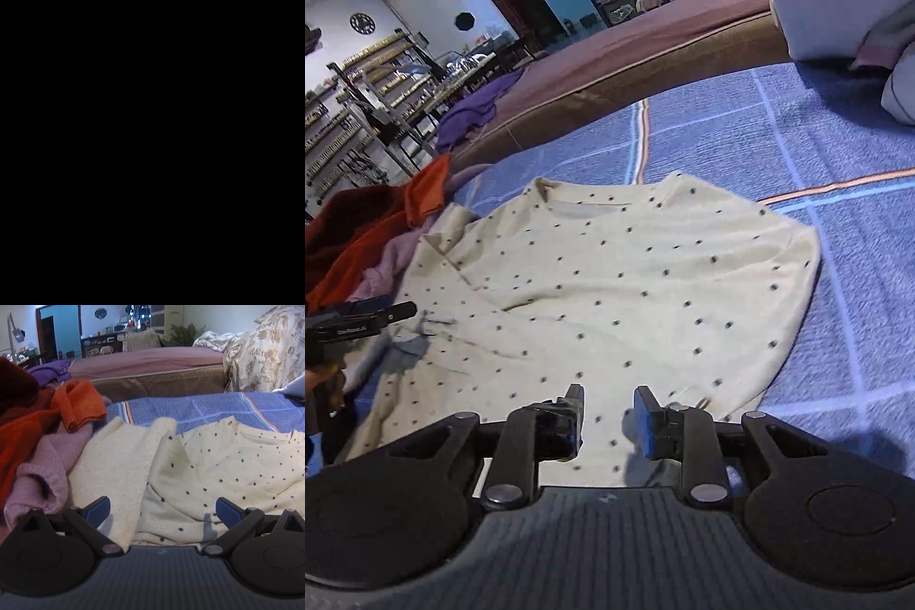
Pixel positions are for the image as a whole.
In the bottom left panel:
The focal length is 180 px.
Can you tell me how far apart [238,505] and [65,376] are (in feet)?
2.691

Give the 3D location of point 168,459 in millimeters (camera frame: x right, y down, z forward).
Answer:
(18, 2, 196)

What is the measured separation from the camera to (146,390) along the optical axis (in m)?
0.788

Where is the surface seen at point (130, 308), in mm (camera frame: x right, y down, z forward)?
(-597, -3657, 3133)

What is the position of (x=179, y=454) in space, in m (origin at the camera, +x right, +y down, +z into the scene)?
(0.033, -0.004, 0.210)

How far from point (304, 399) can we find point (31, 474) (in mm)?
758

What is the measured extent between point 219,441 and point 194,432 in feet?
0.148

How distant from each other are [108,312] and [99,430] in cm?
500.9

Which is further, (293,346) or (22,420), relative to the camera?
(293,346)

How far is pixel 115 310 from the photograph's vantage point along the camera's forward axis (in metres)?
3.351

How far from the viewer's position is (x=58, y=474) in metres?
0.179

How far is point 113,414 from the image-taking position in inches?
13.61

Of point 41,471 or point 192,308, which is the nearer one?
point 41,471

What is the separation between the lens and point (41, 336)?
9.964 ft

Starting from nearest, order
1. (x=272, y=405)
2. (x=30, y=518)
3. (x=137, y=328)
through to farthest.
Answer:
(x=30, y=518)
(x=272, y=405)
(x=137, y=328)

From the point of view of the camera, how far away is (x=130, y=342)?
2187mm

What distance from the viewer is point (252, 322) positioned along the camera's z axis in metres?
1.015

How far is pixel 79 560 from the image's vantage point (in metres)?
0.051

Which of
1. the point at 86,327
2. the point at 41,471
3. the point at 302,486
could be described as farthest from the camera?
the point at 86,327

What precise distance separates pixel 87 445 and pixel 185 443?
0.502ft

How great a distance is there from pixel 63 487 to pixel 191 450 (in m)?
0.176

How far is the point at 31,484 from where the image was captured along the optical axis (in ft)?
0.514
